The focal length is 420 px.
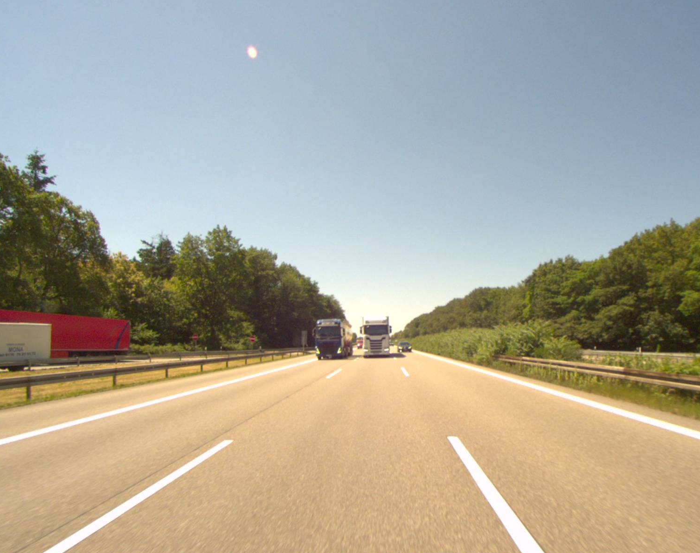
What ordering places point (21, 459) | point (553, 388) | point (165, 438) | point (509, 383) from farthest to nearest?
point (509, 383), point (553, 388), point (165, 438), point (21, 459)

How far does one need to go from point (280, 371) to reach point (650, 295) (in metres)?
60.5

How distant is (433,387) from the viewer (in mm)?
14034

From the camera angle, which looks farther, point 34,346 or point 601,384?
point 34,346

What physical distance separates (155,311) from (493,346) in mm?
66738

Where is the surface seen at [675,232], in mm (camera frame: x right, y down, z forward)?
(46654, -6227, 58336)

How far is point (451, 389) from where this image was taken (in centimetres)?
1315

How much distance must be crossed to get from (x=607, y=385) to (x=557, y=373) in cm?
374

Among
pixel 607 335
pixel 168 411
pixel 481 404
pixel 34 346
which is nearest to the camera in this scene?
pixel 481 404

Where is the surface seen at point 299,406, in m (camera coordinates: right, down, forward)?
(-1.26, 3.42, 10.86)

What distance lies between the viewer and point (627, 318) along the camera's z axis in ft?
211

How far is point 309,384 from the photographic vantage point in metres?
16.5

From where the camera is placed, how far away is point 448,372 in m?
20.1

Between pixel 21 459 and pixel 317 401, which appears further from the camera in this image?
pixel 317 401

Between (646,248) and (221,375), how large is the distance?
211 feet

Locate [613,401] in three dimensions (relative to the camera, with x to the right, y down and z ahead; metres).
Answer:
(6.40, 2.97, 9.33)

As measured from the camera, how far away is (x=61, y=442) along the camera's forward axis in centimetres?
772

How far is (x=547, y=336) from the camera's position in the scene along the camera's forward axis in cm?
1906

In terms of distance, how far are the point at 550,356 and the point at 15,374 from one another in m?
26.9

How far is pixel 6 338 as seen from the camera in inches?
1016

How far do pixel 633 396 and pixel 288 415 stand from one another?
814cm

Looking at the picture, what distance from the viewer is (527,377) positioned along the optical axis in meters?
15.6

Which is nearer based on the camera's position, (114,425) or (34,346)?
(114,425)
